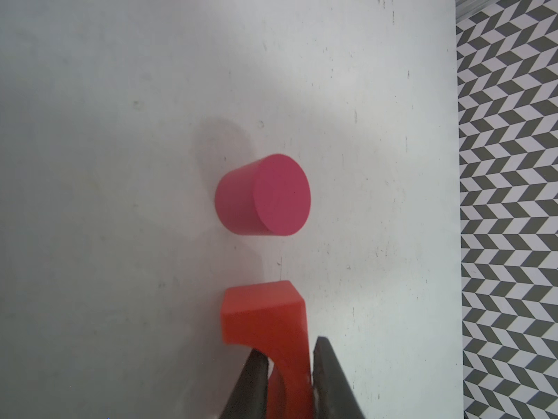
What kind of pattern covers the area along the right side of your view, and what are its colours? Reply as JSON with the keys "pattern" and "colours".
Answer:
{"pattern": "geometric zigzag", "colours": ["black", "white"]}
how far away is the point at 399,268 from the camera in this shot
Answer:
About 22.1 cm.
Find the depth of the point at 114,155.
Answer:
About 8.1 cm.
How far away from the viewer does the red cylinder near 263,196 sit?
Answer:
About 8.4 cm.
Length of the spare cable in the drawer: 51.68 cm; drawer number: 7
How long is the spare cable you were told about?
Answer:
51.68 cm
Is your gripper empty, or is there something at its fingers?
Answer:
It is not empty; a red, curved block is at its fingers.
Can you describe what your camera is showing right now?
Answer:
A red, curved block is at the dark gripper's fingers, near a pink cylinder on a pale surface, with a black and white patterned area off to the right.
